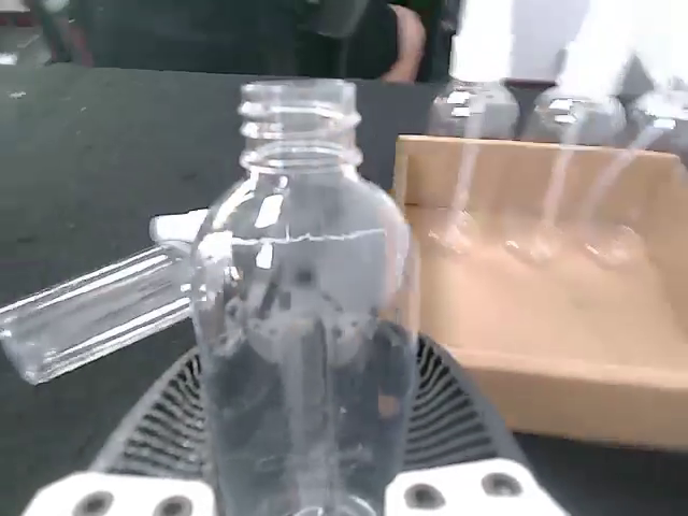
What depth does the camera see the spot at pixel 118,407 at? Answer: 22.4 centimetres
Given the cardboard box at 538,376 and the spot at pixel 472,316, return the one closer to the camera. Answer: the cardboard box at 538,376
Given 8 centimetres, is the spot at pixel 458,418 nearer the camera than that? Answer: no
